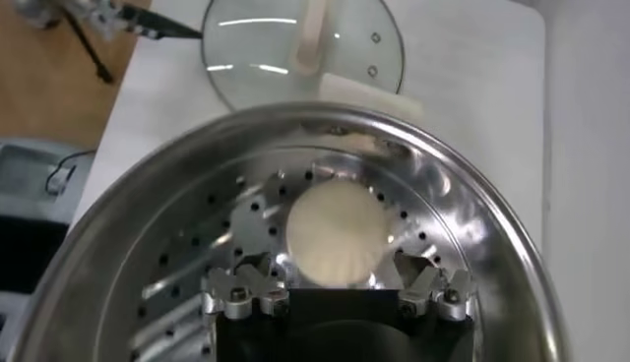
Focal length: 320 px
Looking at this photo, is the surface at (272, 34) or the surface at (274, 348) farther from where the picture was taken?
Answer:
the surface at (272, 34)
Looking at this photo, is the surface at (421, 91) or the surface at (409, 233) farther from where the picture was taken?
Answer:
the surface at (421, 91)
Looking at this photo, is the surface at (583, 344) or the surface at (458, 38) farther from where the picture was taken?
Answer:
the surface at (458, 38)
